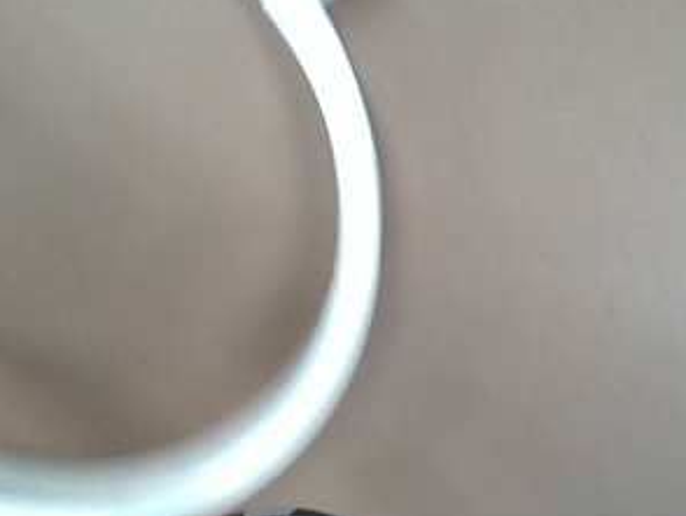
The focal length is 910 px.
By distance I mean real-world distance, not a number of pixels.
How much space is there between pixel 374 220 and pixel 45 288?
0.305 feet

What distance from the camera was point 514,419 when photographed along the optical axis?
24.0 cm

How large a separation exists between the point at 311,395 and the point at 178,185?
6.3 centimetres

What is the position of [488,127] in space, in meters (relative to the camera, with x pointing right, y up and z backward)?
(0.035, 0.031, -0.225)

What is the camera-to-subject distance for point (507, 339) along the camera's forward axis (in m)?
0.236

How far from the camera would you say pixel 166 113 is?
227mm

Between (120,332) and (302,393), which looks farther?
(120,332)

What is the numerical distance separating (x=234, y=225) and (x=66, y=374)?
0.205 feet

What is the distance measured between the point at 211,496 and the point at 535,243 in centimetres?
10.4

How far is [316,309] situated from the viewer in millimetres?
236

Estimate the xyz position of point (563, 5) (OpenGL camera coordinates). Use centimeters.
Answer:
(5.1, 5.8, -21.9)

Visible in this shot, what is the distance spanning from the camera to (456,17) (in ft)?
0.723

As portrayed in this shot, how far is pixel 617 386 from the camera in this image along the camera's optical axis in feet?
0.779

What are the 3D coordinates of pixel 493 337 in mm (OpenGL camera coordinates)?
(39, -21, -236)

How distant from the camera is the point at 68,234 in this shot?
23.5cm

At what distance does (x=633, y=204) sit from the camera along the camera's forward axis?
8.96 inches

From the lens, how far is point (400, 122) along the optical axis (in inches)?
8.88

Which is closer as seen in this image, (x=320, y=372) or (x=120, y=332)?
(x=320, y=372)

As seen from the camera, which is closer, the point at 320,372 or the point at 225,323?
the point at 320,372

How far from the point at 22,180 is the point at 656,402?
0.573 feet

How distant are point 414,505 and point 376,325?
2.10 inches
